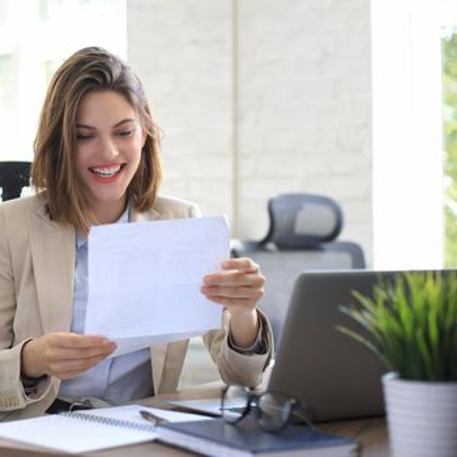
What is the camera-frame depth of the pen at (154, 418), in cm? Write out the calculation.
Edge pixels: (139, 411), (166, 423)
Physical size across the view ≈ 3.8 cm
Size in the image = √((166 - 139)² + (423 - 411)²) = 30 px
Focal length ≈ 950 px
Depth = focal length · physical size / size in the image = 950 · 3.8 / 30 = 120.3 cm
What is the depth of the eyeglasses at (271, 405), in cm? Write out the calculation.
Edge pixels: (220, 401), (311, 422)
Physical size across the view ≈ 10.0 cm
Size in the image = √((311 - 220)² + (422 - 401)²) = 93 px
Depth = focal length · physical size / size in the image = 950 · 10.0 / 93 = 102.2 cm
